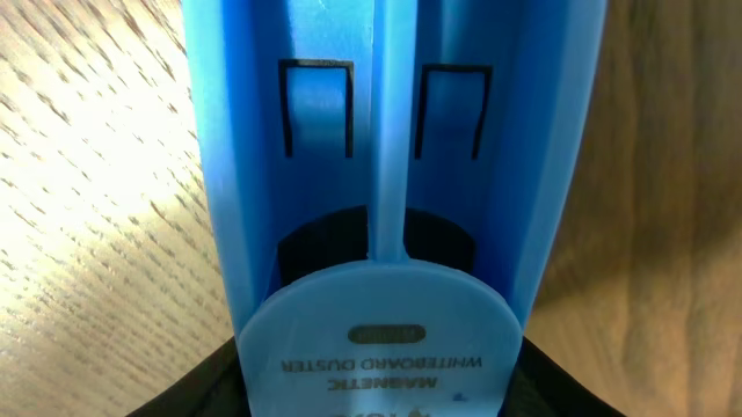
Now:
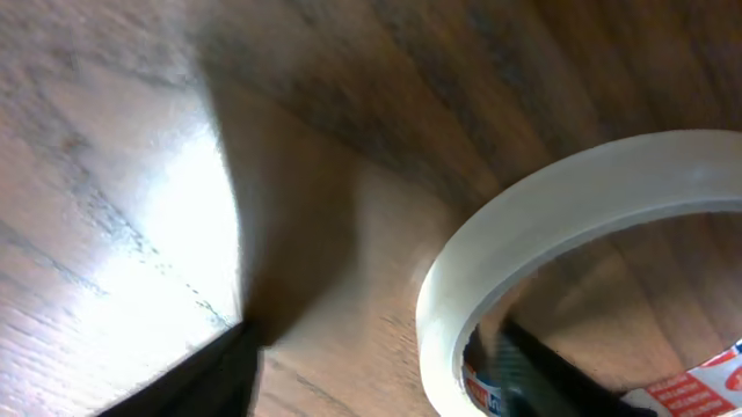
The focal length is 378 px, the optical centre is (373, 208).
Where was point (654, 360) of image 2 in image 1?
out of view
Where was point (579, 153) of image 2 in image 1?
out of view
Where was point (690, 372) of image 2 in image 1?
out of view
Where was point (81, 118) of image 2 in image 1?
out of view
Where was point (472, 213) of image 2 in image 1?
out of view
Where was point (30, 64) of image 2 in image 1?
out of view
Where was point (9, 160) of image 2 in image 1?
out of view
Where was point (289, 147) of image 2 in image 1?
out of view
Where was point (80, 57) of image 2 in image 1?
out of view
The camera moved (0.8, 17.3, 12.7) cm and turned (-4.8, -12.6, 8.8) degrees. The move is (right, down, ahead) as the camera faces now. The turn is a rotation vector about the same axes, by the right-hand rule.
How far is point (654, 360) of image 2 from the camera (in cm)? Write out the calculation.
Same point in image 1: out of view, so can't triangulate
Estimated depth ≈ 10.2 cm
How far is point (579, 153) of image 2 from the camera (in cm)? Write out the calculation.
Same point in image 1: out of view, so can't triangulate
Estimated depth ≈ 6.8 cm
